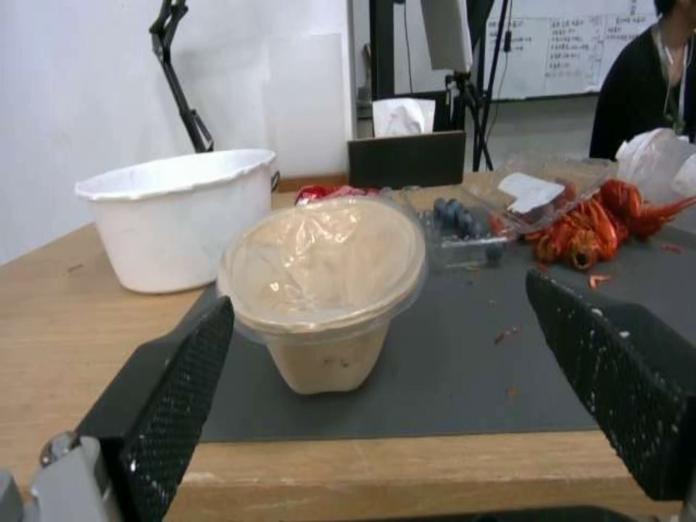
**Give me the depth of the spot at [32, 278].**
Roughly 450 millimetres.

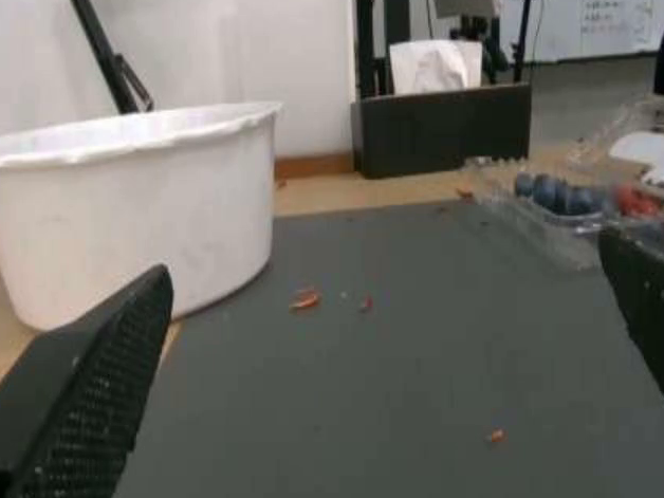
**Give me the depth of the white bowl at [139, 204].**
Roughly 293 millimetres.

